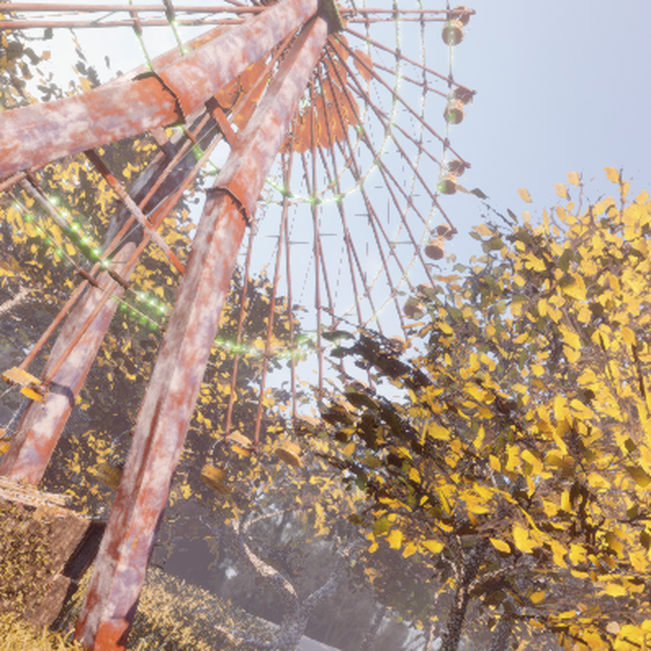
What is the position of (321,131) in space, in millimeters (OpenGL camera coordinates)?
(-252, 9877, -27642)

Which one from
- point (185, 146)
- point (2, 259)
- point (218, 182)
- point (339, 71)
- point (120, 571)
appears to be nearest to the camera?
point (120, 571)

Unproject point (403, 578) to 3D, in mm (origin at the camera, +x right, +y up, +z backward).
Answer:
(6841, -22482, -45175)

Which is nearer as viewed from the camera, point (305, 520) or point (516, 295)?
point (516, 295)

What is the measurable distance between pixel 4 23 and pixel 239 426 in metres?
33.5

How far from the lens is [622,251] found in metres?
15.4

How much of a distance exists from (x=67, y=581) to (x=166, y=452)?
216 inches

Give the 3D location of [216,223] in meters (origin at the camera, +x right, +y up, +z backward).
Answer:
(-3.92, 3.60, -18.91)

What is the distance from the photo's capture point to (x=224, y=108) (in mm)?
25651

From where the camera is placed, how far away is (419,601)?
46.1 m

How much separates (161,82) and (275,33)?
7268 mm

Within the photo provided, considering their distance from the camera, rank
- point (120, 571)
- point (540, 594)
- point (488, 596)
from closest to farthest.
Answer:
point (120, 571) → point (540, 594) → point (488, 596)

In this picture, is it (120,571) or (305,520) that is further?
(305,520)

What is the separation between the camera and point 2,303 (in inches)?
2103

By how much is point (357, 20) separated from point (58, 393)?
2711 centimetres

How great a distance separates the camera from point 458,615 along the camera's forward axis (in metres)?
13.9

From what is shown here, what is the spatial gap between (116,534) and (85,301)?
10.2 m

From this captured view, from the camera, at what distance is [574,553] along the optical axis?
11.2 metres

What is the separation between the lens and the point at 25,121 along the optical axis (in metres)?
13.1

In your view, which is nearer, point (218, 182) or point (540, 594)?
point (540, 594)

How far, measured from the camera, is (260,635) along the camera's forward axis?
7530 centimetres

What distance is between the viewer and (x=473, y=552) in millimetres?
14600

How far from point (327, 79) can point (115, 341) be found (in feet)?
108
